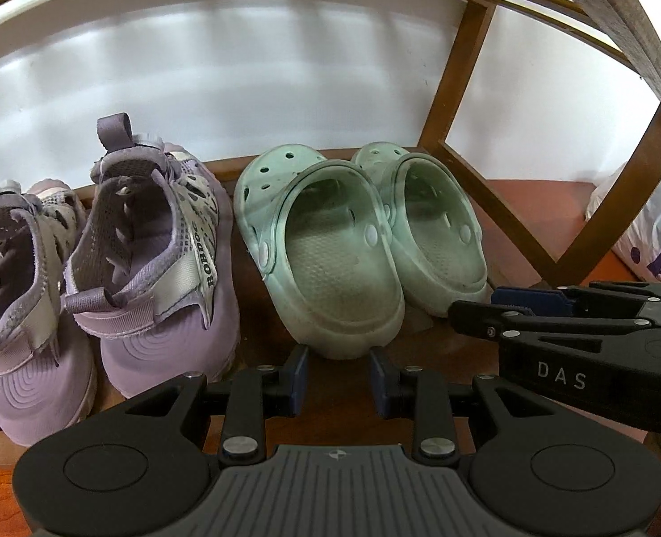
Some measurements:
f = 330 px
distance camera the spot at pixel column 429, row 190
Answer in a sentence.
The camera sees the spot at pixel column 429, row 190 at a depth of 220mm.
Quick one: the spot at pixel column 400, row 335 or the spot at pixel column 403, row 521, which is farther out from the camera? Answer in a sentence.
Of the pair the spot at pixel column 403, row 521 and the spot at pixel column 400, row 335, the one farther out is the spot at pixel column 400, row 335.
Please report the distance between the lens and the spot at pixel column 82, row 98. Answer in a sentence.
Judging by eye, the spot at pixel column 82, row 98 is 188mm from the camera.
